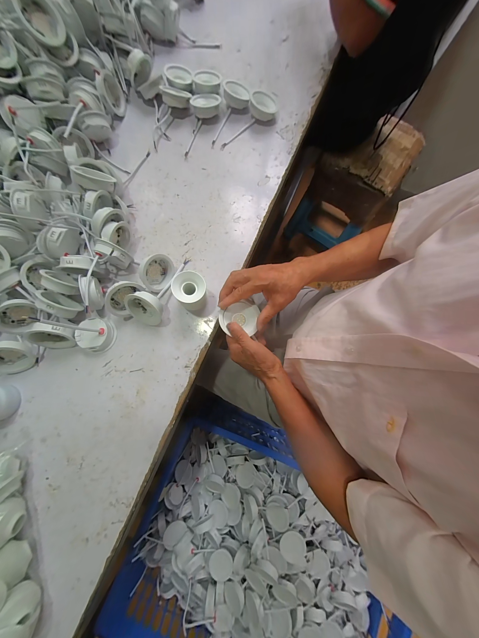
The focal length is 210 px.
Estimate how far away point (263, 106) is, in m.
0.49
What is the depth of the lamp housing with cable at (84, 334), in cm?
36.0
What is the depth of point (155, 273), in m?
0.39
